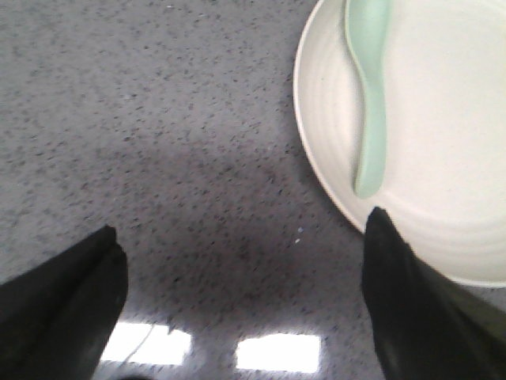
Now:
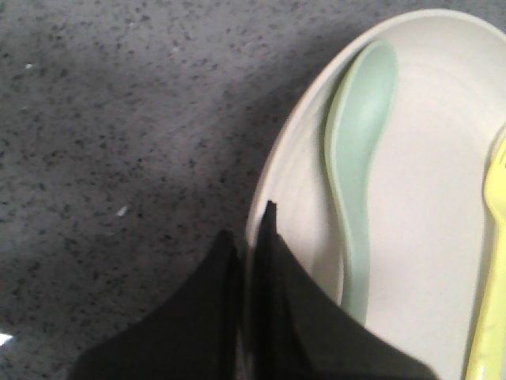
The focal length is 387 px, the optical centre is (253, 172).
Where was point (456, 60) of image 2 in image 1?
out of view
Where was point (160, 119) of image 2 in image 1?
[269, 35]
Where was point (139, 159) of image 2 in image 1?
[259, 58]
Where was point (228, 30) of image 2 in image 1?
out of view
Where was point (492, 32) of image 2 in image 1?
out of view
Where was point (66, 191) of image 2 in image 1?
[222, 77]
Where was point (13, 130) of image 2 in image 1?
[194, 47]
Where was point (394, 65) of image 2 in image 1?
out of view
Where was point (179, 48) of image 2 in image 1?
out of view
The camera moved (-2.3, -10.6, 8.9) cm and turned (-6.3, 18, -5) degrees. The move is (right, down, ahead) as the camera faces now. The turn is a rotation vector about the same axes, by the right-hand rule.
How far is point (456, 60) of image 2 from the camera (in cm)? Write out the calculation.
In image 1: out of view, so can't triangulate
Depth by eye ≈ 19.4 cm
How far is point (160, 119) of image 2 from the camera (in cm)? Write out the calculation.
In image 1: (269, 35)
Lens distortion: small
Corrected for the turn = (269, 35) rotated by (6.3, -18, 5) degrees = (158, -24)
Disparity in y = -24 - 119 = -143 px
Pixels from centre = -24 - 172 = -196 px
Depth = (focal length * move down - pixels from centre * move ahead) / disparity = (387 * (-10.6) - (-196) * 8.9) / (-143) = (-4102.2 - (-1744.4)) / (-143) = -2357.8 / (-143) = 16.5 cm
